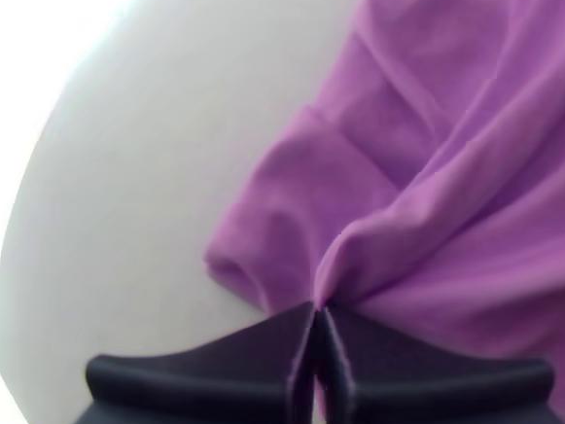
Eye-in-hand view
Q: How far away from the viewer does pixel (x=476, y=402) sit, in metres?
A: approximately 0.033 m
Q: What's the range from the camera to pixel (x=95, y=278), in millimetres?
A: approximately 184 mm
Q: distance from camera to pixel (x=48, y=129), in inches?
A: approximately 9.5 in
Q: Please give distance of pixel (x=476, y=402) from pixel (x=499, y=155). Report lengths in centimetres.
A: approximately 9.0 cm
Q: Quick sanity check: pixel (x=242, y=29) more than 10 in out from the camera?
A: no
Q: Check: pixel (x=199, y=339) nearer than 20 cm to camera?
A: yes
